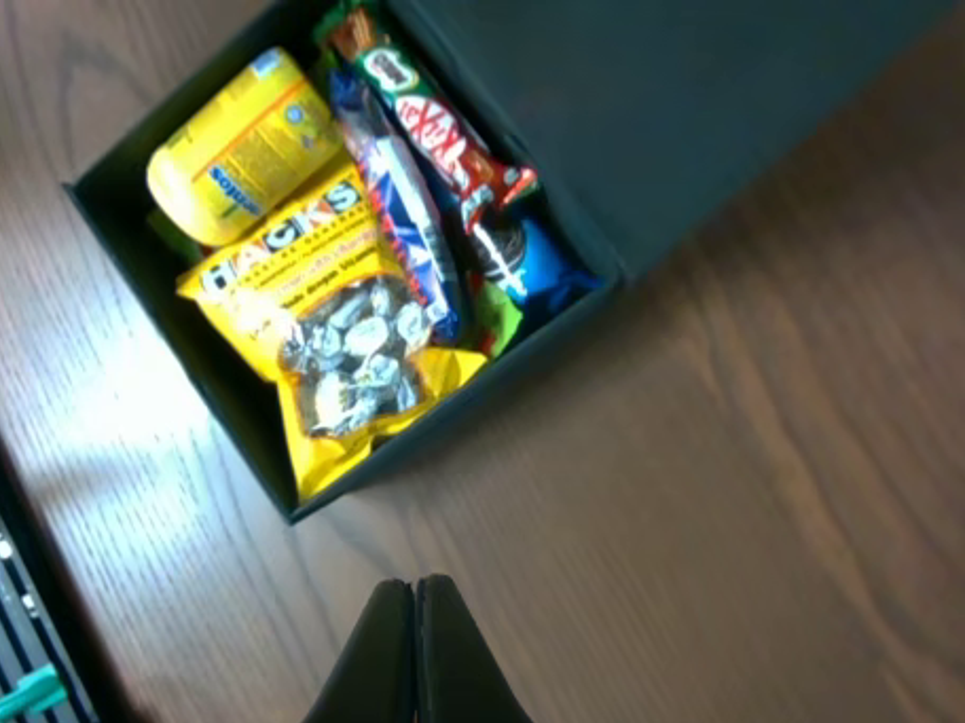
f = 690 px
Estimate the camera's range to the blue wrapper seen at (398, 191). 30.5 cm
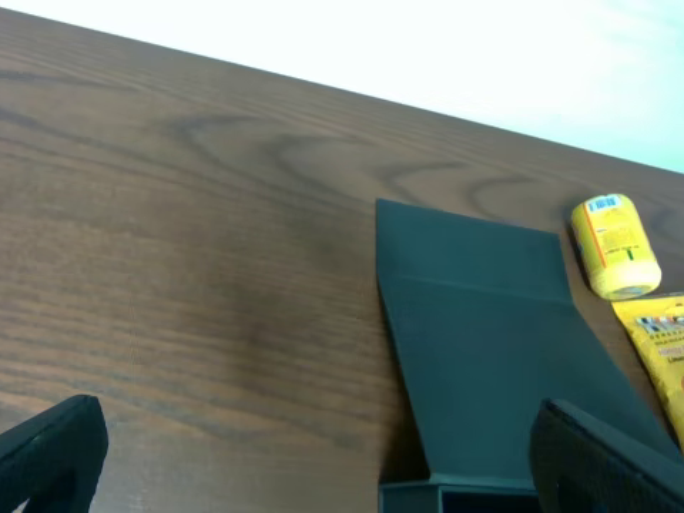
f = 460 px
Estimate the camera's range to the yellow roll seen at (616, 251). 42.8 cm
